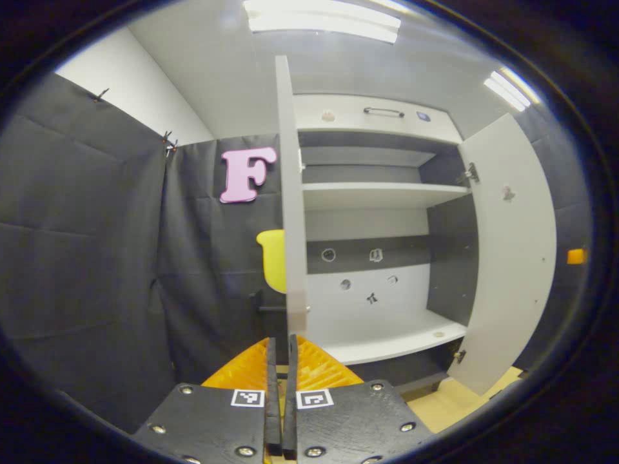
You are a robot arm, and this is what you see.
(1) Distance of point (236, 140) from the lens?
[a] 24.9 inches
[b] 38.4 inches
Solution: [b] 38.4 inches
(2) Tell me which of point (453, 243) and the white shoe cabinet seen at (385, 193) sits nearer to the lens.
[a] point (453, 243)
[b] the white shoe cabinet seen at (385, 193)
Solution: [b] the white shoe cabinet seen at (385, 193)
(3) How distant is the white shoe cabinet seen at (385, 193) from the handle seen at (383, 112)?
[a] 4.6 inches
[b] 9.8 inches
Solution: [b] 9.8 inches
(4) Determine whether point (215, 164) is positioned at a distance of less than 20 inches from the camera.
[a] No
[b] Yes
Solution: [a] No
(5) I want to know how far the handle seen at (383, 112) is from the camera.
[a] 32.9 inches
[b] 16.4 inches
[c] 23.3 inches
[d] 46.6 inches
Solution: [b] 16.4 inches
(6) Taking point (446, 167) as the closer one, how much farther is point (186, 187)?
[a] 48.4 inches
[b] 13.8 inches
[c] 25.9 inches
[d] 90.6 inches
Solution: [b] 13.8 inches
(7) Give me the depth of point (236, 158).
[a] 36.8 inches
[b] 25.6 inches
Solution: [a] 36.8 inches
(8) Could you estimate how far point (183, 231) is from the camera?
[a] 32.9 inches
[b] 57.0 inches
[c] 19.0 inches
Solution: [a] 32.9 inches
